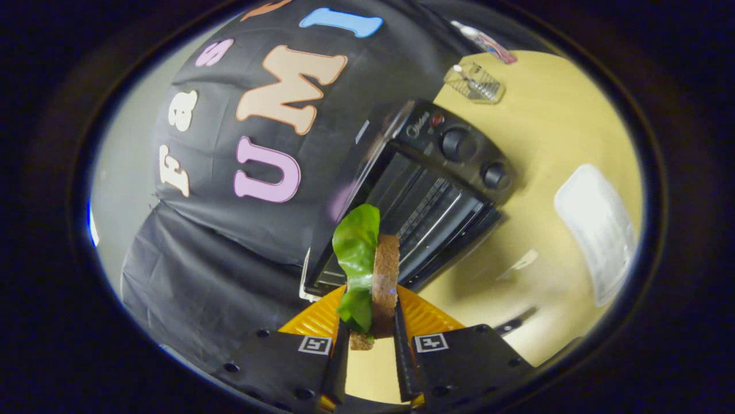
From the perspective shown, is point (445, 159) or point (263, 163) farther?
point (263, 163)

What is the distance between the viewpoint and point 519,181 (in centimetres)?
21.0

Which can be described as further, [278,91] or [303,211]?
[303,211]

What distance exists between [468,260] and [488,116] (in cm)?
34.2

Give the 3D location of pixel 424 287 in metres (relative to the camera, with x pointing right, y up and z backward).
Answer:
(0.094, -0.151, -0.310)

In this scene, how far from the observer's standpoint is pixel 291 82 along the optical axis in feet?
1.41

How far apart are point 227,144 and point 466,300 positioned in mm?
898

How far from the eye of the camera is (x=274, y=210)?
751mm

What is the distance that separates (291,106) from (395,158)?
1.863 ft

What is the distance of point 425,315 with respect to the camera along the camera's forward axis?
0.290 feet

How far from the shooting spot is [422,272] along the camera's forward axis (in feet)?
0.92

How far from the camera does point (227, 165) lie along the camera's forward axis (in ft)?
1.92

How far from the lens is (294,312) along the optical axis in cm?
79.5

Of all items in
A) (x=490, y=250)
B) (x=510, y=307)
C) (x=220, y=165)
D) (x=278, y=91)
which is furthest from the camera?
(x=220, y=165)

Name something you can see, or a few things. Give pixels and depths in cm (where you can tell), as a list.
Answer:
- small wire basket (475, 83)
- toaster oven (425, 195)
- smooth pale-yellow desk (552, 121)
- orange plate (422, 317): 8.8 cm
- food (373, 276)

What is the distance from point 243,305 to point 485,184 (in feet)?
3.73

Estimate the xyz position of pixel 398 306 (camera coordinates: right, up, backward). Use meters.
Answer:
(0.016, -0.064, -0.101)

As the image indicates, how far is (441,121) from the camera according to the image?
13.9 cm
